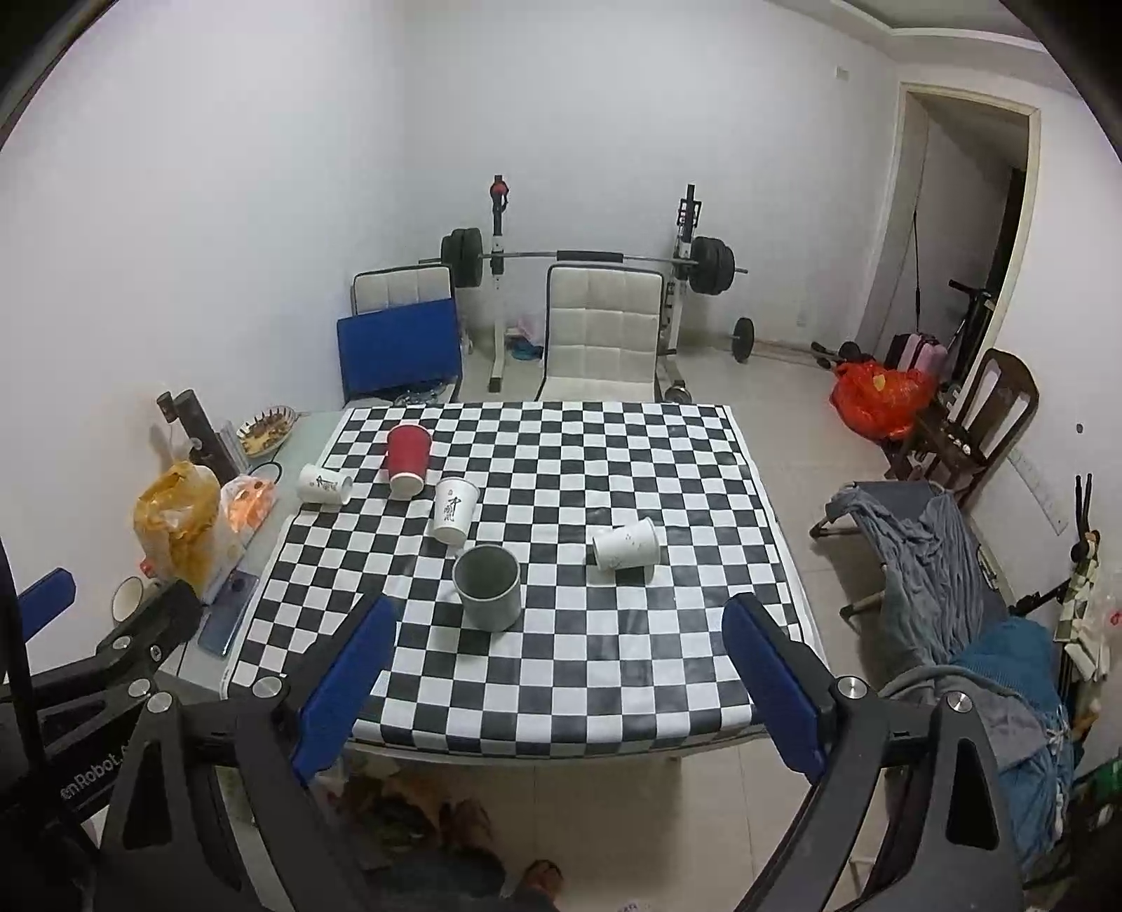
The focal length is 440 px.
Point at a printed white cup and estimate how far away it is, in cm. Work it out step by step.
Pixel: (454, 510)
Edges: (445, 543), (460, 478)
Apparent size = sqrt((460 - 445)**2 + (543 - 478)**2) = 67 px
Real size ~ 10.9 cm
Distance from the camera = focal length * real size / apparent size = 440 * 10.9 / 67 = 71.6 cm
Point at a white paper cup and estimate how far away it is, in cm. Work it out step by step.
Pixel: (627, 544)
Edges: (594, 555), (658, 540)
Apparent size = sqrt((658 - 594)**2 + (555 - 540)**2) = 66 px
Real size ~ 9.7 cm
Distance from the camera = focal length * real size / apparent size = 440 * 9.7 / 66 = 64.7 cm
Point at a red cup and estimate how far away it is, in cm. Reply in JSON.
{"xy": [409, 460], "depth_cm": 74.2}
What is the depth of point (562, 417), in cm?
93.7
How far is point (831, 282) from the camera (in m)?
2.38
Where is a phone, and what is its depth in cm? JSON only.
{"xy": [226, 614], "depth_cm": 55.2}
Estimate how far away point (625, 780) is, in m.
0.99
